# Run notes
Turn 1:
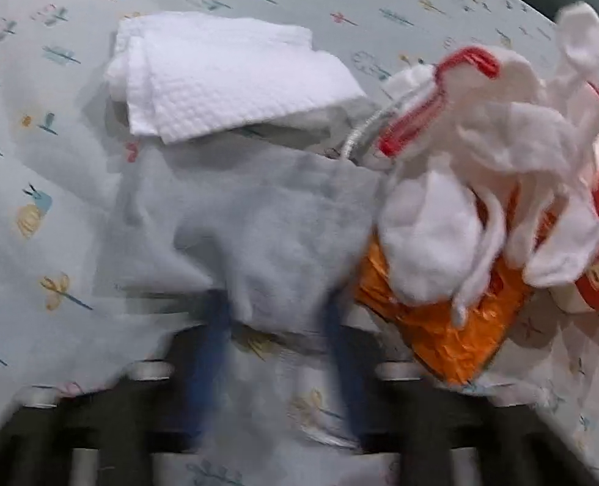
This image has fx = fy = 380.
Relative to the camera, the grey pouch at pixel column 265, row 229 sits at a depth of 12.5 centimeters.
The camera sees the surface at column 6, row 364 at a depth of 9.9 centimeters.
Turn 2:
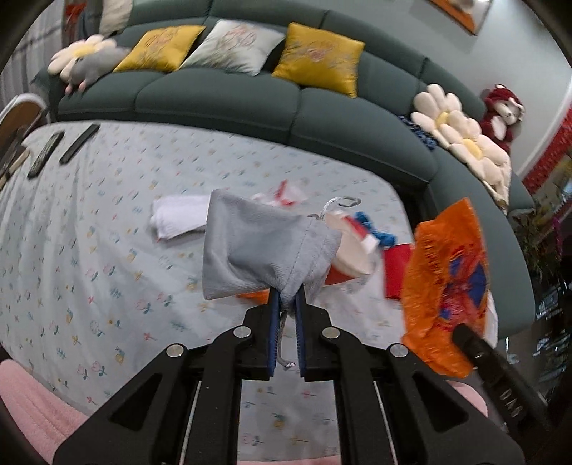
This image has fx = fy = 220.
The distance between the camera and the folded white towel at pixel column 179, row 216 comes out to 27.9 centimeters.
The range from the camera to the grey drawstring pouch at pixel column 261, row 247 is 12.8 centimeters.
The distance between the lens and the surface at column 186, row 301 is 23.6 centimeters.
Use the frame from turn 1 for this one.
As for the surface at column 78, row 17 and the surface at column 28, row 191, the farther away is the surface at column 78, row 17.
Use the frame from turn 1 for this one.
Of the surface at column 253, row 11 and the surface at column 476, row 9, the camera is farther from the surface at column 476, row 9.
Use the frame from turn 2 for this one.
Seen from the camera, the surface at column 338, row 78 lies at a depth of 88.7 centimeters.
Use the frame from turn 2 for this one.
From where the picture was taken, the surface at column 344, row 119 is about 78.6 centimeters away.
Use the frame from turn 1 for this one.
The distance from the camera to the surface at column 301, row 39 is 16.4 centimeters.
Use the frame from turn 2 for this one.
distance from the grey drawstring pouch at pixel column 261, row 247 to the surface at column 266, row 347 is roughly 6.4 centimeters
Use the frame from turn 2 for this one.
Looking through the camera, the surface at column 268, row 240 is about 13.1 centimeters away.
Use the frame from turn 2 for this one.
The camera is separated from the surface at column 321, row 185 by 42.1 centimeters.
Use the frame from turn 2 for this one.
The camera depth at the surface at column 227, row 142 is 43.1 centimeters.
